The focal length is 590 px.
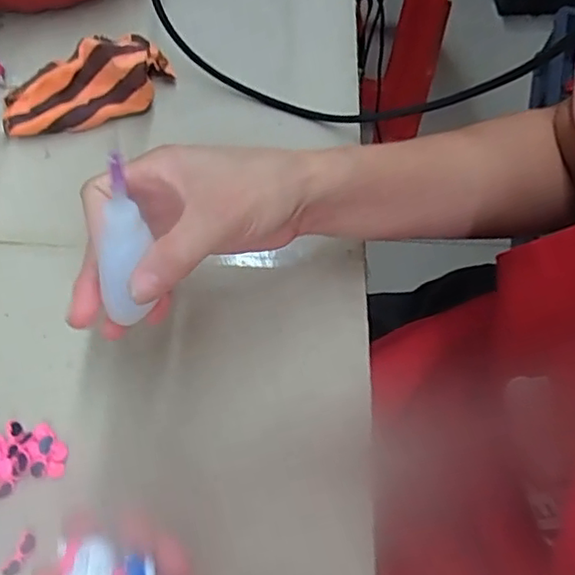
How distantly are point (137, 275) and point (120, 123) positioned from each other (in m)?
0.202

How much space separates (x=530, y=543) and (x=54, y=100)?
407mm

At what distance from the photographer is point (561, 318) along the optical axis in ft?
0.899

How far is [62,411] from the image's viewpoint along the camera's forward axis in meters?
0.318

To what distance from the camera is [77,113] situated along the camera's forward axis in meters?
0.402

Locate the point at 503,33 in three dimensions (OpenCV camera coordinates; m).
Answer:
(0.485, -0.605, 1.527)

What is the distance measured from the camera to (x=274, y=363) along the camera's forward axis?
0.356 m

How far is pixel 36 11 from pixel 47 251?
0.731 feet

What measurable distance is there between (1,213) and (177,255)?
0.192 meters

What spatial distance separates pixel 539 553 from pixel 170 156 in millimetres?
287

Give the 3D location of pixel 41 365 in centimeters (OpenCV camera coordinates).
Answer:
(-14.9, 4.6, 33.0)

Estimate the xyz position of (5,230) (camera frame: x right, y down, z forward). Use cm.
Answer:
(-19.5, -3.9, 37.1)

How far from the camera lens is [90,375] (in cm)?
33.1

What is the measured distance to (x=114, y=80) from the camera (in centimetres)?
40.3

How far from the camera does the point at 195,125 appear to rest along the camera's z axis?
0.430m

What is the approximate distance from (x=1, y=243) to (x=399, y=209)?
25.2cm

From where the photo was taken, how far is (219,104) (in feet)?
1.434

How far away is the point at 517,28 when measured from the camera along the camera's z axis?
1518 millimetres
